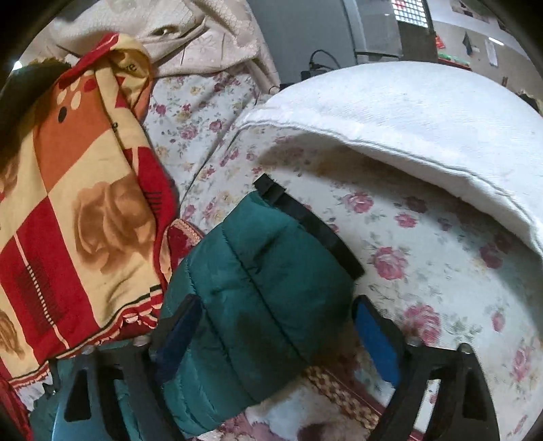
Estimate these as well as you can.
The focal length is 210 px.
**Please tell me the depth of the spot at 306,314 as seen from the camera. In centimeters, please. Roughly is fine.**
11 centimeters

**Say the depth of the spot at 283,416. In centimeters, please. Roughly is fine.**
10 centimeters

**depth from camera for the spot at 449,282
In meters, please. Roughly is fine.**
0.11 meters

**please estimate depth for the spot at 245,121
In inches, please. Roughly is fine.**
7 inches

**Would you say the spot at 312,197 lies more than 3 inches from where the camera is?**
yes

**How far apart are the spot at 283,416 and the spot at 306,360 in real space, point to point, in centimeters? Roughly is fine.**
5 centimeters

